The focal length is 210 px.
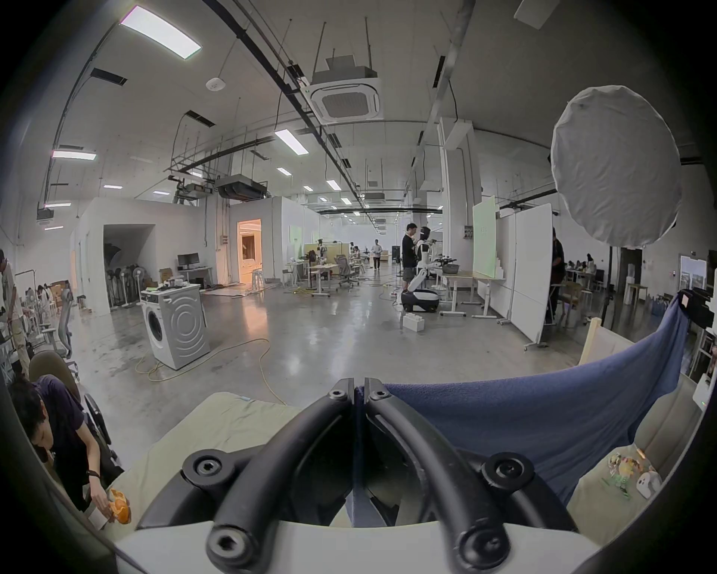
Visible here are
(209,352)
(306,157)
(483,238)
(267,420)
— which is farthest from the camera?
(306,157)

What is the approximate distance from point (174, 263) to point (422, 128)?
27.883 feet

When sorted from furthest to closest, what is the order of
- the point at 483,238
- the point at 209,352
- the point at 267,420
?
the point at 483,238, the point at 209,352, the point at 267,420

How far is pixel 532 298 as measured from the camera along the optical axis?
2.234 metres

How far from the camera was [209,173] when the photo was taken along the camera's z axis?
5.127 metres

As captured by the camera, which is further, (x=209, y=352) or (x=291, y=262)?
(x=291, y=262)

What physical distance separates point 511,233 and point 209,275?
817.5 centimetres

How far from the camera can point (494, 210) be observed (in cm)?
299.6

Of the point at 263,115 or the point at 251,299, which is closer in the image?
the point at 263,115

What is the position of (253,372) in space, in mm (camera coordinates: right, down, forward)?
(-1066, 856, 1882)

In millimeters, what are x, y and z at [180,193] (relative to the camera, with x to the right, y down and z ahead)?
(-5779, -3048, 4858)

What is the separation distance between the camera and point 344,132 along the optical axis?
5474mm

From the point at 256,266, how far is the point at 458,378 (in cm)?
703.5

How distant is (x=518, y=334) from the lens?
8.265ft

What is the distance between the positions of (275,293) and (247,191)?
3.440 m

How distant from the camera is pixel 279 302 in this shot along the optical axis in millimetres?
4674

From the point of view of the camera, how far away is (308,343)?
8.664 ft

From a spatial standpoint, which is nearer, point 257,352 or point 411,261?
point 257,352

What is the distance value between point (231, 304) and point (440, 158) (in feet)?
23.677

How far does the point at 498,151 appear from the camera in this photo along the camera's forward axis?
5.038m

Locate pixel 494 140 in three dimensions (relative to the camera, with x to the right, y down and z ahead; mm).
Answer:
(4370, -4750, 4872)

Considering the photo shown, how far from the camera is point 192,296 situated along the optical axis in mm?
1872

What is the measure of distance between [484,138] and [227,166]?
8355mm
